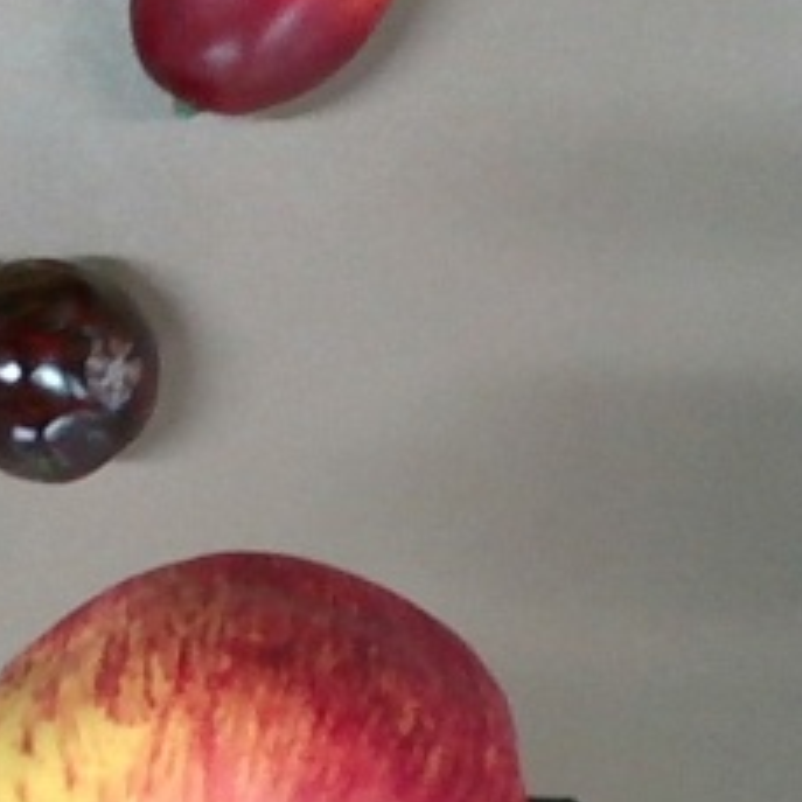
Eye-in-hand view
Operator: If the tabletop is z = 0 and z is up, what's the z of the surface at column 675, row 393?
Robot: 0 mm
